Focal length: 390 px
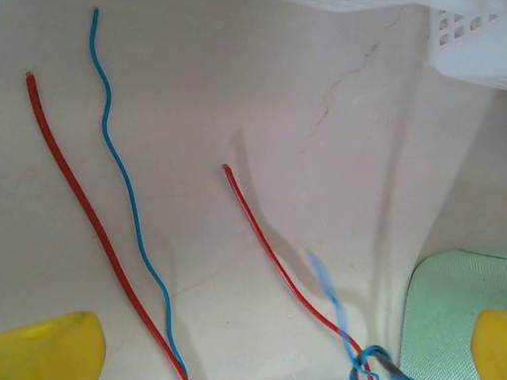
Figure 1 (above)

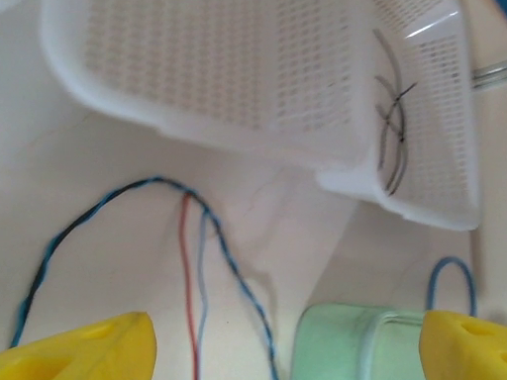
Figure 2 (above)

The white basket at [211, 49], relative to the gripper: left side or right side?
left

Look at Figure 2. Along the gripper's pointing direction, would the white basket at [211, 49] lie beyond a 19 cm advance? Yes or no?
yes

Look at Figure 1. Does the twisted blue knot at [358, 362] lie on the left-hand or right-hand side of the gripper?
right

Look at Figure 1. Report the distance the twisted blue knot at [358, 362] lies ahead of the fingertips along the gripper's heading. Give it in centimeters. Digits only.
10.3

